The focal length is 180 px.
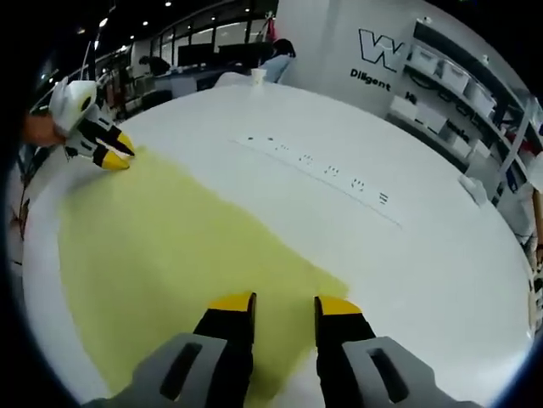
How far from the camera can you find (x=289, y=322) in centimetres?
11.2

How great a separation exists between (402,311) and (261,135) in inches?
12.71

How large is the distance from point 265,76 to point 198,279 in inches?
75.60

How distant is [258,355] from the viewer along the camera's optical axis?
9.3 cm

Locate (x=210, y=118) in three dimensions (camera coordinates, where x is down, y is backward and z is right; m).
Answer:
(-0.208, -0.337, -0.157)

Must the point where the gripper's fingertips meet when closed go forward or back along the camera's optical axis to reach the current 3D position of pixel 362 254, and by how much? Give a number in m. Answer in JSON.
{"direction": "forward", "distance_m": 0.035}

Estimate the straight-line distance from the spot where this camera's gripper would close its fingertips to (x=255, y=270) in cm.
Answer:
3.4

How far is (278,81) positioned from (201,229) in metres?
1.877

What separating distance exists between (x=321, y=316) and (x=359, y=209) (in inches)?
6.00

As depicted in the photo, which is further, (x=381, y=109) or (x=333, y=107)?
(x=381, y=109)

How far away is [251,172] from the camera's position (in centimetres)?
22.1

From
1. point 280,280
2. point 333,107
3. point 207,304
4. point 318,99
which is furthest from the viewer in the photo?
point 318,99

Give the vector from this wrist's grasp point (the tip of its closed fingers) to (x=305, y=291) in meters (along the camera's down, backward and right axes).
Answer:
(0.006, -0.003, 0.007)

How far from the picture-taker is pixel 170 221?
0.501 feet

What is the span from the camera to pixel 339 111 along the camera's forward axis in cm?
50.0

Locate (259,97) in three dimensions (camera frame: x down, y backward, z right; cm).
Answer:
(-37.2, -49.1, -7.2)

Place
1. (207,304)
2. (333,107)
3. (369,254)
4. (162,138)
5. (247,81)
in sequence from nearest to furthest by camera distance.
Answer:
(207,304) → (369,254) → (162,138) → (333,107) → (247,81)

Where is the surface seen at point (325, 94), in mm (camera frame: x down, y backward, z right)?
(-1571, -1975, 584)

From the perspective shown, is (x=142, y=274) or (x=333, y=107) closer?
(x=142, y=274)

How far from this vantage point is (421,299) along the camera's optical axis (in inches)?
5.14

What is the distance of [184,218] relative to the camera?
157mm

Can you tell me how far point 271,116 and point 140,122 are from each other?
1.195ft

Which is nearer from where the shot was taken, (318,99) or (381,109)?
(318,99)

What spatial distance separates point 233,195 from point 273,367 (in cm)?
16.8

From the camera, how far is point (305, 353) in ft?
0.320

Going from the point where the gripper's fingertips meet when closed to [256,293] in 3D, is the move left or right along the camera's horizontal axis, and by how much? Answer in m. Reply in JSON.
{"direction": "left", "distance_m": 0.030}

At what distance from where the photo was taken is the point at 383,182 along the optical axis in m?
0.255
